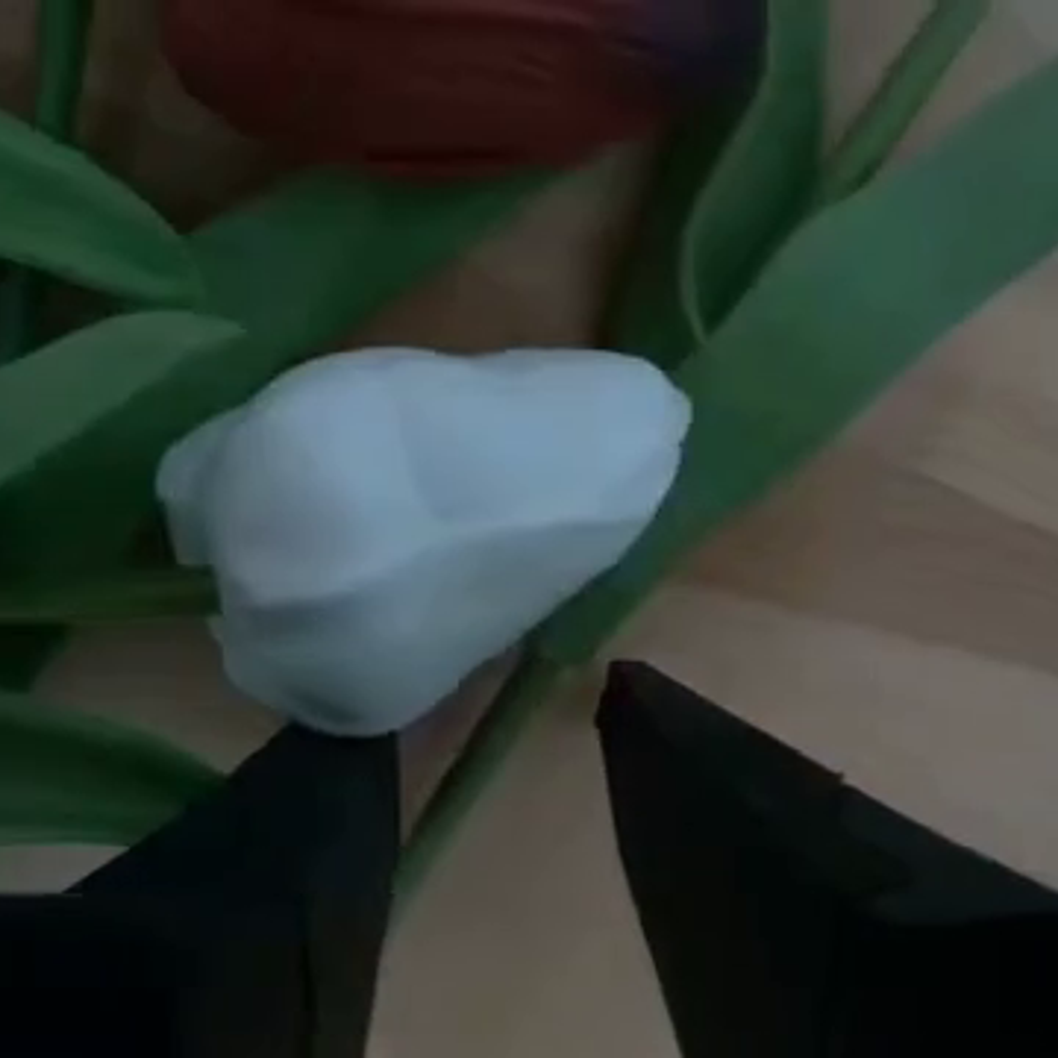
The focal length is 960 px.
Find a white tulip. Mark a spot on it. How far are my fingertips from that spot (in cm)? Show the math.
Where the fingertips would meet: at (513, 695), depth ~ 10.9 cm
White tulip: at (421, 489), depth ~ 7.7 cm
Forward = object depth - fingertip depth = 7.7 - 10.9 = -3.2 cm
Right of the fingertips ~ -1.0 cm
Down from the fingertips ~ -2.2 cm
Distance = sqrt(forward**2 + right**2 + down**2) = sqrt((-3.2)**2 + (-1.0)**2 + (-2.2)**2) = 4.0 cm
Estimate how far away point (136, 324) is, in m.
0.082
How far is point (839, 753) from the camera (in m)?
0.115
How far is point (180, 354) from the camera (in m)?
0.084
